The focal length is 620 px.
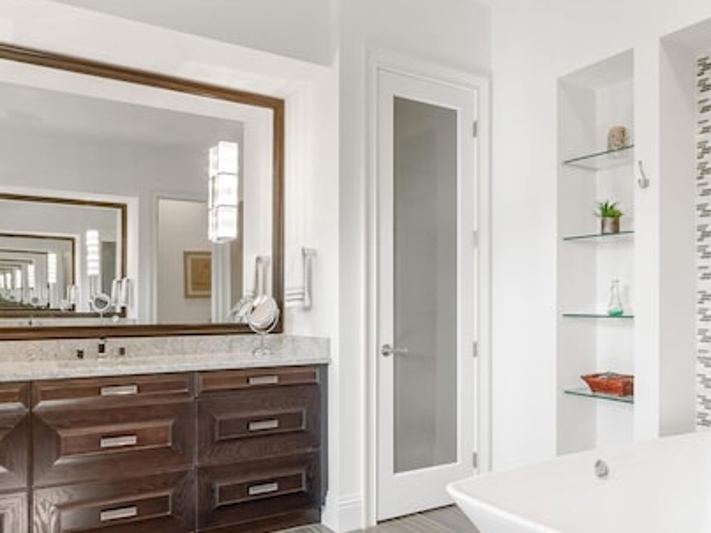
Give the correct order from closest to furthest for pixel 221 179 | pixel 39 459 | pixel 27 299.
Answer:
pixel 39 459 → pixel 27 299 → pixel 221 179

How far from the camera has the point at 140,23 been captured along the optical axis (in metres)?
2.77

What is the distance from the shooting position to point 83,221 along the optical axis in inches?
126

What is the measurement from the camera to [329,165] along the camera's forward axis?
3329 millimetres

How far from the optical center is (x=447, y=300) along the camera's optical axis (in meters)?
3.62

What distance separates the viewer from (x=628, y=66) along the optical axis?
3.22m

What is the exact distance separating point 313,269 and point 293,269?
4.4 inches

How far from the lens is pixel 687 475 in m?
2.59

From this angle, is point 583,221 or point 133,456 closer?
point 133,456

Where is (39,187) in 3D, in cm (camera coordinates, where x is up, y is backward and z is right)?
(39, -307, -160)

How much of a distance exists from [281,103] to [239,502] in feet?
7.43

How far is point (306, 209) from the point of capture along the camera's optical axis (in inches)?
139

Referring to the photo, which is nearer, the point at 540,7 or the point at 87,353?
the point at 87,353

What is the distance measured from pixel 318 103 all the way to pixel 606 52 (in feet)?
4.82

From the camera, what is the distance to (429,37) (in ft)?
11.8

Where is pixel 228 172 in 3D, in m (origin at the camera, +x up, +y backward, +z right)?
(0.54, -3.55, -0.73)

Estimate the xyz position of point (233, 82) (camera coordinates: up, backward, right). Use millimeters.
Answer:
(1020, -3469, -682)

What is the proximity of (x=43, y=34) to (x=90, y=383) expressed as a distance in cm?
160

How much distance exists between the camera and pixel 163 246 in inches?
133

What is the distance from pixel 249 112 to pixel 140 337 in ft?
4.76

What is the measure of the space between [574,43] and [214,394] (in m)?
2.56

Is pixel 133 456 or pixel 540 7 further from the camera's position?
pixel 540 7

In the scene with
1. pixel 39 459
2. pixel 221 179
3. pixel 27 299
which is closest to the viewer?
pixel 39 459
